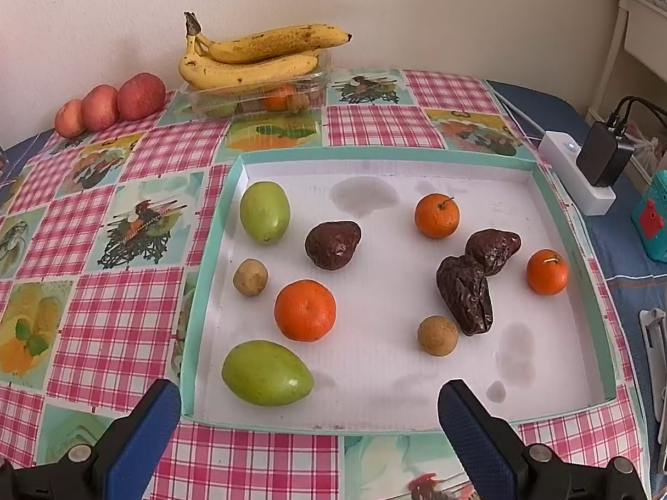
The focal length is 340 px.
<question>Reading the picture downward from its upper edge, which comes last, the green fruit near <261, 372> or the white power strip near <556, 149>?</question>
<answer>The green fruit</answer>
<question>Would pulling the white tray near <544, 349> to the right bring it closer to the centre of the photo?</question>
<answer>No</answer>
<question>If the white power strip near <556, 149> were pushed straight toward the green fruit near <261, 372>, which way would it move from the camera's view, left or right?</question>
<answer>Left</answer>
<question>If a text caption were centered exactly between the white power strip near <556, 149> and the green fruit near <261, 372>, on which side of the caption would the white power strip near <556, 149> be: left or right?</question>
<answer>Right</answer>
